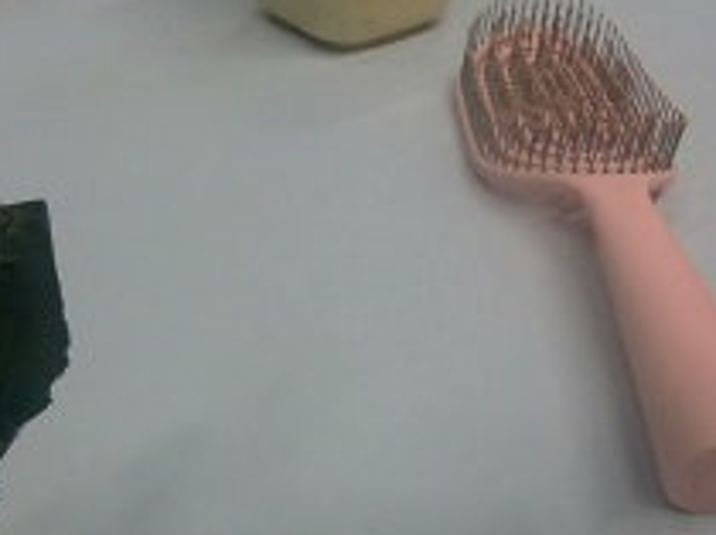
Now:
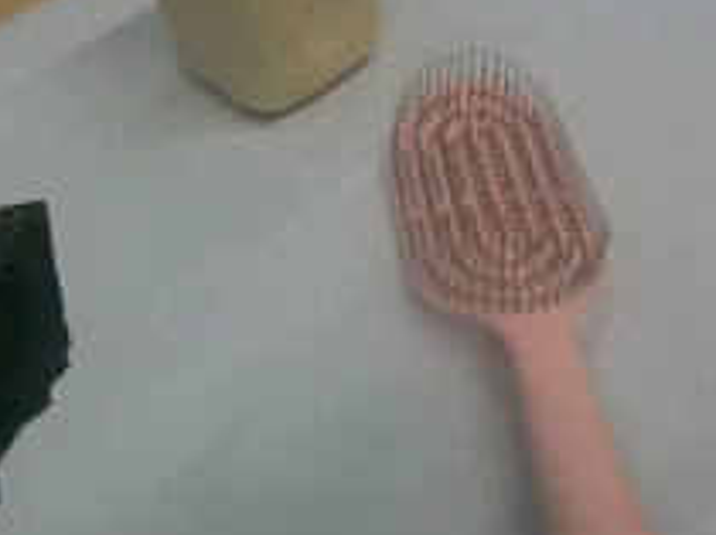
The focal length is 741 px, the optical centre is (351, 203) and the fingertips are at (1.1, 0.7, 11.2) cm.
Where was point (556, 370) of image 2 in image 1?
[635, 218]
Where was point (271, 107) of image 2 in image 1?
[343, 39]
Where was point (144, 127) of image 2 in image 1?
[213, 51]
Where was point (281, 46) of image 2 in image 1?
out of view
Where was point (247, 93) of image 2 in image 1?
[323, 20]
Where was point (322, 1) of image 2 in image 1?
out of view
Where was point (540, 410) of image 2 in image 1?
[621, 241]
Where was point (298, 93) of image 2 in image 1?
[371, 28]
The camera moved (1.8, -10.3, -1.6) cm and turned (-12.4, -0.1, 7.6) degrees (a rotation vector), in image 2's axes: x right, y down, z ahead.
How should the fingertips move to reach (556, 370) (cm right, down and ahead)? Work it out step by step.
Same point in image 1: (635, 218)
Lens distortion: small
Corrected for the turn = (635, 218) rotated by (12.4, 0.1, -7.6) degrees = (632, 17)
Disparity in y = 17 - 370 = -353 px
Pixels from centre = 17 - 203 = -186 px
Depth = (focal length · move down - pixels from centre · move ahead) / disparity = (741 · (-10.3) - (-186) · (-1.6)) / (-353) = (-7632.3 - 297.6) / (-353) = -7929.9 / (-353) = 22.5 cm
Right of the camera = (x - centre x) · depth / focal length = (556 - 351) · 22.5 / 741 = 6.2 cm
Down from the camera = (y - centre y) · depth / focal length = (370 - 203) · 22.5 / 741 = 5.1 cm
From the fingertips = (right, down, depth) - fingertips = (6.2, 5.1, 22.5) - (1.1, 0.7, 11.2) = (5.1, 4.4, 11.3) cm
Between the fingers? no
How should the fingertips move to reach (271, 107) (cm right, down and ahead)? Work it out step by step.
Same point in image 1: (343, 39)
Lens distortion: small
Corrected for the turn = (343, 39) rotated by (12.4, 0.1, -7.6) degrees = (309, -137)
Disparity in y = -137 - 107 = -244 px
Pixels from centre = -137 - 203 = -340 px
Depth = (focal length · move down - pixels from centre · move ahead) / disparity = (741 · (-10.3) - (-340) · (-1.6)) / (-244) = (-7632.3 - 544) / (-244) = -8176.3 / (-244) = 33.5 cm
Right of the camera = (x - centre x) · depth / focal length = (271 - 351) · 33.5 / 741 = -3.6 cm
Down from the camera = (y - centre y) · depth / focal length = (107 - 203) · 33.5 / 741 = -4.3 cm
From the fingertips = (right, down, depth) - fingertips = (-3.6, -4.3, 33.5) - (1.1, 0.7, 11.2) = (-4.7, -5.0, 22.3) cm
Between the fingers? no
